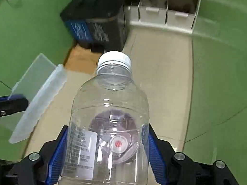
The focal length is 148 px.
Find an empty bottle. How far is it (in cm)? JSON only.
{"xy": [106, 140], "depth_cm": 7.9}
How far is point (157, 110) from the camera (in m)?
0.810
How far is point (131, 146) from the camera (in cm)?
7.8
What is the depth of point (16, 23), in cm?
60.0
